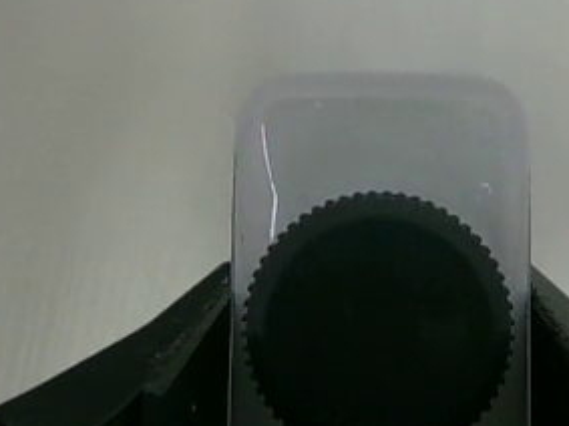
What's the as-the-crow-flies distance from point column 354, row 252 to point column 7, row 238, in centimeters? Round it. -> 21 cm
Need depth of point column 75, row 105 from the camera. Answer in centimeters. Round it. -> 28 cm
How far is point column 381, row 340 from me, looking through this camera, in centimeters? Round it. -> 10 cm
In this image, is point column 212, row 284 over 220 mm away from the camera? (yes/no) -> No
